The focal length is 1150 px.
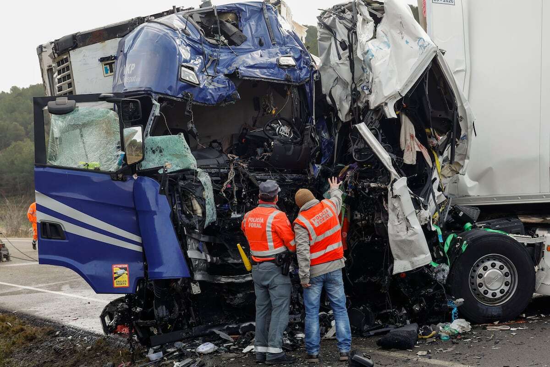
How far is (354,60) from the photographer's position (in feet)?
37.8

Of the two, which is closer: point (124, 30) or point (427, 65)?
point (427, 65)

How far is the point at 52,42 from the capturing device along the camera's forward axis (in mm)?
14523

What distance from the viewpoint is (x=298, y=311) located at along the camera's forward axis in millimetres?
11547

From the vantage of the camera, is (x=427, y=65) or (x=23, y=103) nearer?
(x=427, y=65)

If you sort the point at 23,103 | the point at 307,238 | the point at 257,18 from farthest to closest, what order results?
the point at 23,103 → the point at 257,18 → the point at 307,238

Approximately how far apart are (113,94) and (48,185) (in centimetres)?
97

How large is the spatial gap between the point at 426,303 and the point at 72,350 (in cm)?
368

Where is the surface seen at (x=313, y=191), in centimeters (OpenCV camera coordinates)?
(40, 8, 1195)

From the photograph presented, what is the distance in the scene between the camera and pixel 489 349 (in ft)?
31.0

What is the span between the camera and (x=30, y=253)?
2975 cm

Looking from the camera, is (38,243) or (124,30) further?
(124,30)

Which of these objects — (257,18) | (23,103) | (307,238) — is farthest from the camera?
(23,103)

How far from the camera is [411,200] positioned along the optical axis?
10641 mm

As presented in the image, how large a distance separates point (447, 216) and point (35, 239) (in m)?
13.4

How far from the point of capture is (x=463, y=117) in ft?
37.3

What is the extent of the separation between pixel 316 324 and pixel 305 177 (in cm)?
255

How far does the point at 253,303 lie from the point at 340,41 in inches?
110

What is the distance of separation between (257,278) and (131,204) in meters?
1.29

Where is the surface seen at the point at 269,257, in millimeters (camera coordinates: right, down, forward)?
(-45, 626, 9719)

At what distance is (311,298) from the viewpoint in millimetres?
9687

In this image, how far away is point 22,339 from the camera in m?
12.9

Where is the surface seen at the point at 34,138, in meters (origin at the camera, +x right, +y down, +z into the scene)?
(-2.10, -0.39, 10.03)
